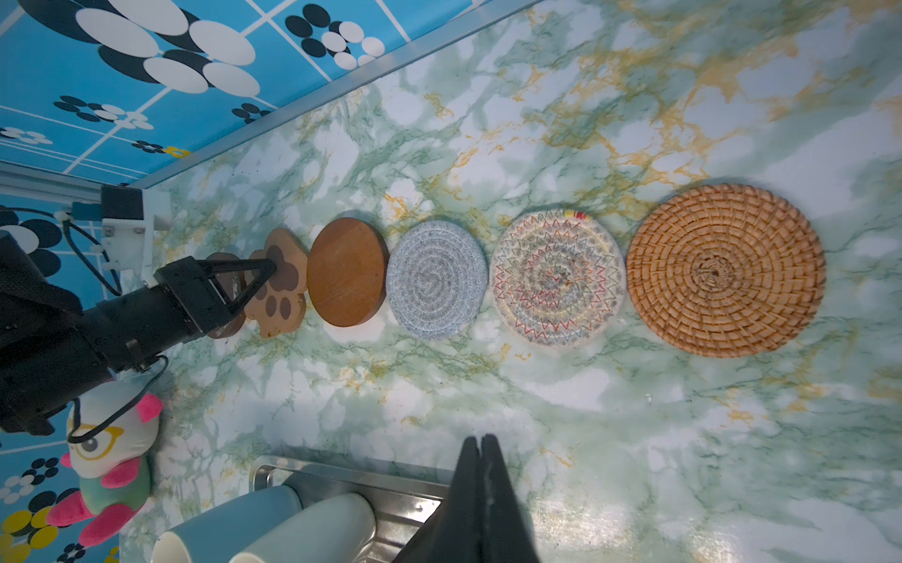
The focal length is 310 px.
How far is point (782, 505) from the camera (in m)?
0.195
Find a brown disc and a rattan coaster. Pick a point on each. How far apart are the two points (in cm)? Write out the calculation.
Brown disc: pixel (349, 253), depth ~ 32.6 cm
Rattan coaster: pixel (725, 261), depth ~ 20.7 cm
Offset in the image plane ~ 29.1 cm
Depth offset = 32.6 - 20.7 = 11.9 cm
Straight-line distance = sqrt(offset in the image plane**2 + depth offset**2) = sqrt(29.1**2 + 11.9**2) = 31.4 cm
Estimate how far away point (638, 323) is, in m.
0.230
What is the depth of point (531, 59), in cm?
27.0
